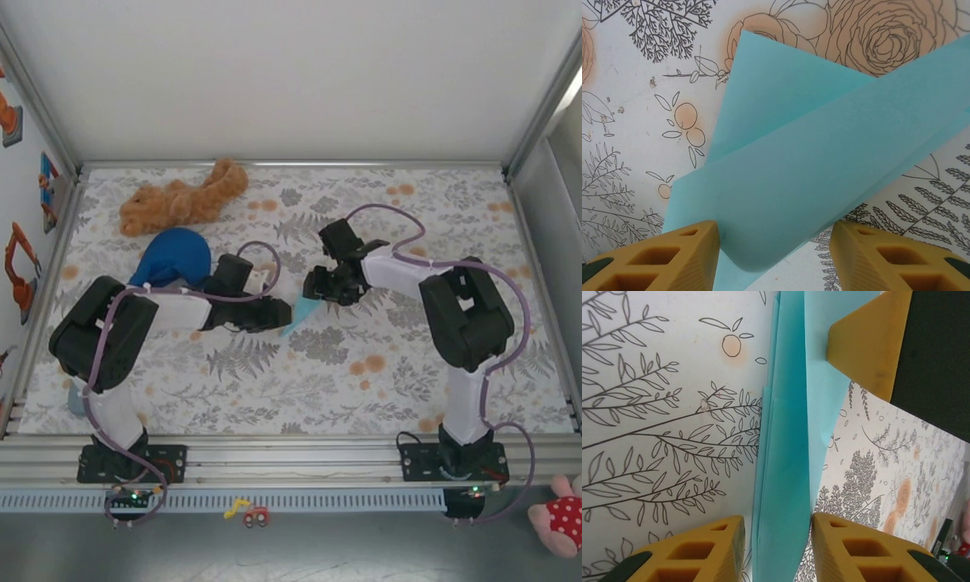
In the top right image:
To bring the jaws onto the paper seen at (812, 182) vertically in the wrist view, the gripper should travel 25 millimeters up.
